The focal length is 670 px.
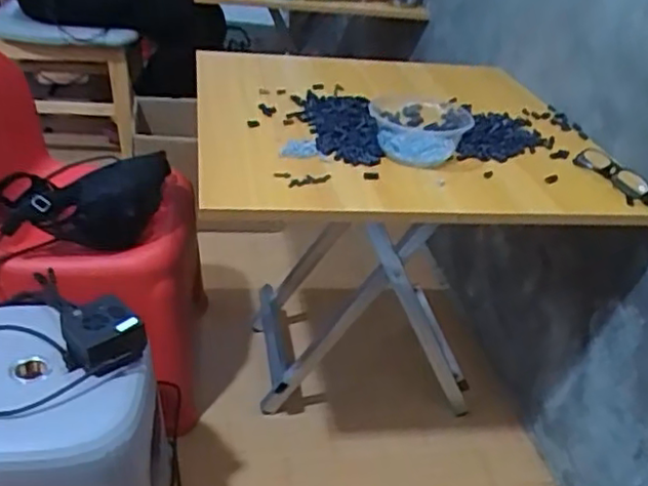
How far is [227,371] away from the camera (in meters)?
1.231

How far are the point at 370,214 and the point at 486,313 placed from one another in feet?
2.052

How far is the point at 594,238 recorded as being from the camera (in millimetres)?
1057

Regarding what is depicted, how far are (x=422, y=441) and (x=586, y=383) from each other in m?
0.279

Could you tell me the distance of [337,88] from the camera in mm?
1137

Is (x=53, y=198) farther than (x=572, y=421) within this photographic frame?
No

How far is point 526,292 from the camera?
4.062ft

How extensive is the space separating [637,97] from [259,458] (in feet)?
2.611

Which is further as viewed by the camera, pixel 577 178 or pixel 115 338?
pixel 577 178

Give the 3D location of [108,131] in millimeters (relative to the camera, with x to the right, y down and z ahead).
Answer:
(-651, -335, 2008)

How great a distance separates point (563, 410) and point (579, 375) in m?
0.084

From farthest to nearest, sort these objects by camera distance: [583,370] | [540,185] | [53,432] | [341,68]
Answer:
[341,68] → [583,370] → [540,185] → [53,432]

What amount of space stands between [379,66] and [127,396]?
30.84 inches

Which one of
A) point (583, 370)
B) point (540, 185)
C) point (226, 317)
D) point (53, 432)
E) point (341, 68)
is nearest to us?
point (53, 432)

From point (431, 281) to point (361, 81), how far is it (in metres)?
0.618

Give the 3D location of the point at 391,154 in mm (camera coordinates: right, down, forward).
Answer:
(90, -119, 902)

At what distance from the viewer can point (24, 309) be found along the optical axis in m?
0.864

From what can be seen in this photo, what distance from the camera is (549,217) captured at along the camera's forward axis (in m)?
0.837

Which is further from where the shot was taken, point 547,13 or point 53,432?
point 547,13

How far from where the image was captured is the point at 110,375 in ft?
2.533

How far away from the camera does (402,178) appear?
86.4 centimetres

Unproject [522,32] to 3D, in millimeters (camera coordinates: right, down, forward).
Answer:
(384, -408, 1305)

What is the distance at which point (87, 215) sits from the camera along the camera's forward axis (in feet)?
3.202
